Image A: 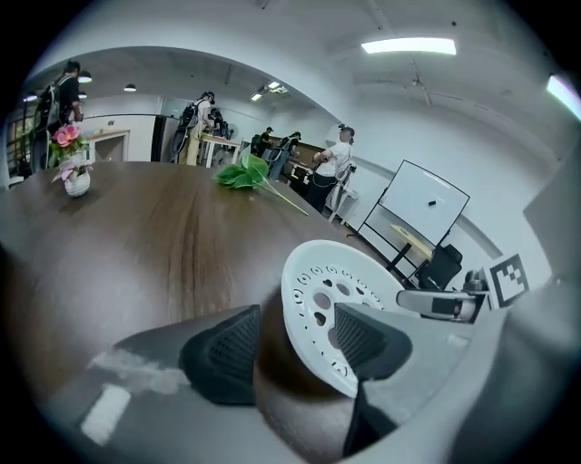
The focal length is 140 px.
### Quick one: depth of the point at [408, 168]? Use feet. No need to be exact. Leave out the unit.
6

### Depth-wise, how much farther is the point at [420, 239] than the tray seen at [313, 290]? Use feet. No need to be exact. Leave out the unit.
5

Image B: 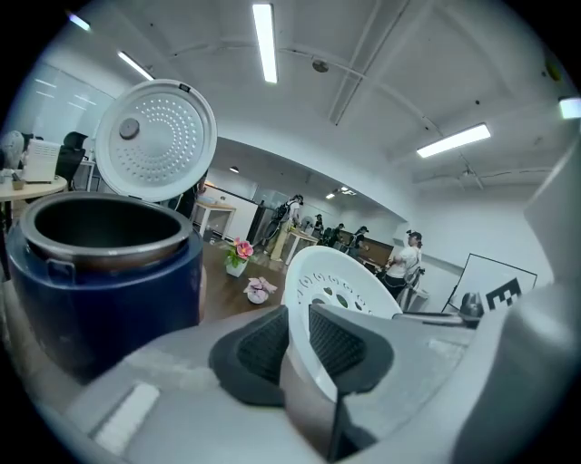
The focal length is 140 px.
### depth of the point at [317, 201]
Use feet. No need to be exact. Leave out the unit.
18

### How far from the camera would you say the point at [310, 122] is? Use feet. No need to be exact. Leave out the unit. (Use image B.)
8

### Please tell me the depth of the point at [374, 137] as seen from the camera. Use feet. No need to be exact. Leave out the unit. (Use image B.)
8

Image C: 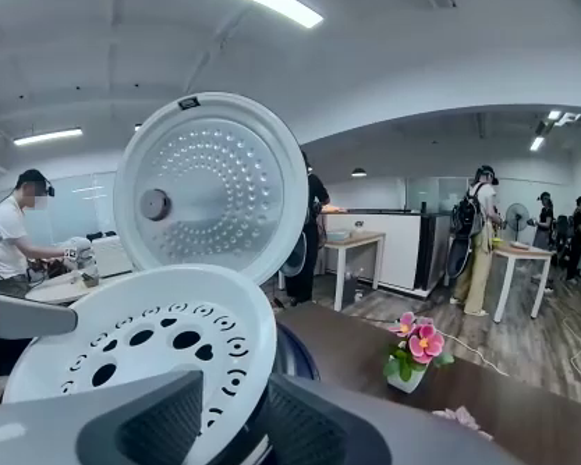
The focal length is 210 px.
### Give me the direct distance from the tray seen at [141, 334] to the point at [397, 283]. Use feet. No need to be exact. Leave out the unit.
9

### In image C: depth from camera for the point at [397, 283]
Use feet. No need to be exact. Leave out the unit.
8

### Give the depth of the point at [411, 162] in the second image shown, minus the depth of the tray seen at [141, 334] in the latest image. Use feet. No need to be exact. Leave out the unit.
7

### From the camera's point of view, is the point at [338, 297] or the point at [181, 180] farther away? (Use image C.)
point at [338, 297]

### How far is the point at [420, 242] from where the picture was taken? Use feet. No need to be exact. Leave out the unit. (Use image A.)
5

